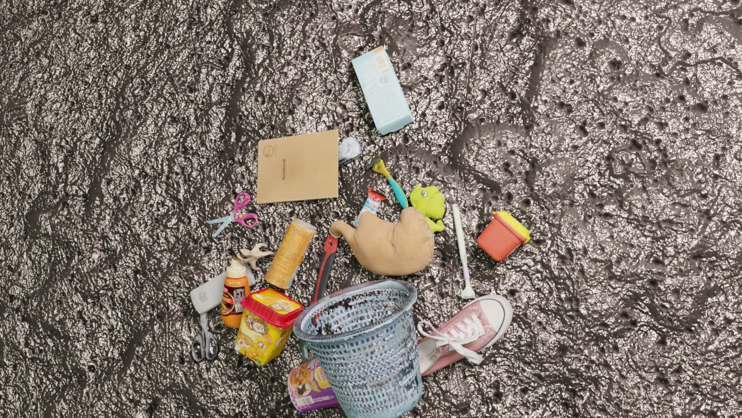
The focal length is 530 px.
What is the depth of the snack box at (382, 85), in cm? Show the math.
Edge pixels: (367, 52), (397, 130)
True span ≈ 17.8 cm
Span in pixels = √((397 − 367)² + (130 − 52)²) = 84 px
Depth = focal length × true span / span in pixels = 530 × 17.8 / 84 = 112.3 cm
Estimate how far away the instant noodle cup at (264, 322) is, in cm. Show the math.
Edge pixels: (280, 291), (244, 355)
True span ≈ 15.3 cm
Span in pixels = √((280 − 244)² + (355 − 291)²) = 73 px
Depth = focal length × true span / span in pixels = 530 × 15.3 / 73 = 111.1 cm
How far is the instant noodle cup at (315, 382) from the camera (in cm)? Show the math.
Edge pixels: (312, 359), (335, 406)
True span ≈ 10.5 cm
Span in pixels = √((335 − 312)² + (406 − 359)²) = 52 px
Depth = focal length × true span / span in pixels = 530 × 10.5 / 52 = 107.0 cm
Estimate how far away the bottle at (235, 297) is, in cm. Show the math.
Edge pixels: (240, 260), (230, 327)
True span ≈ 14.6 cm
Span in pixels = √((240 − 230)² + (327 − 260)²) = 68 px
Depth = focal length × true span / span in pixels = 530 × 14.6 / 68 = 113.8 cm
